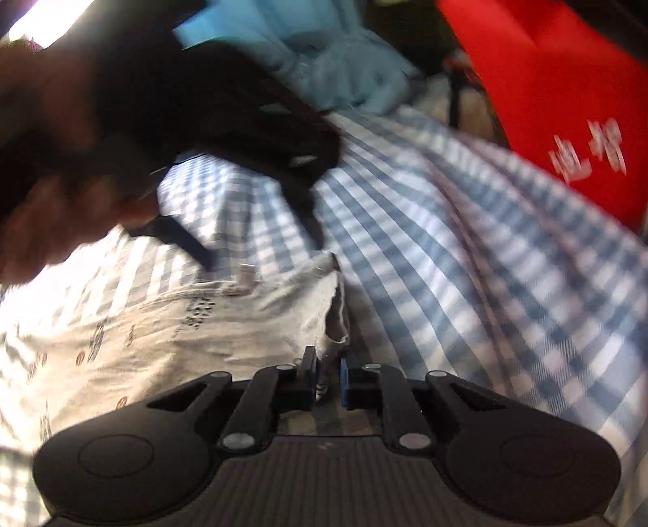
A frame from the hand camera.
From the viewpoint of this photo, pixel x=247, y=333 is 0.22 metres away.
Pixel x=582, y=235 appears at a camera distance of 0.21 metres.
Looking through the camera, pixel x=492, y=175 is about 0.29 metres away.
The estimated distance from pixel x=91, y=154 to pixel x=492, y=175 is 0.35 metres.
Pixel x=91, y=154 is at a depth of 0.08 metres.
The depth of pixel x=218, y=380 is 0.08 metres.
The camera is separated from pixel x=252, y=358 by 0.20 metres.
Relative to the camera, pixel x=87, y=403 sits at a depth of 0.19 metres.
